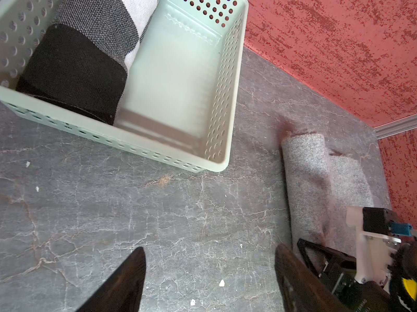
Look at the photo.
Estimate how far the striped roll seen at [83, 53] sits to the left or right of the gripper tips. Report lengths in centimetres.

Probably 13.9 centimetres to the left.

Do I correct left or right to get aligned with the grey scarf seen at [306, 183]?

That's right.

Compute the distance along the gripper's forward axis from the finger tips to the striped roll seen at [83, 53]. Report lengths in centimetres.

Estimated 15.6 centimetres.

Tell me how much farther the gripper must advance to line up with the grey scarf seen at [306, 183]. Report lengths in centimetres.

Approx. 21.9 centimetres.

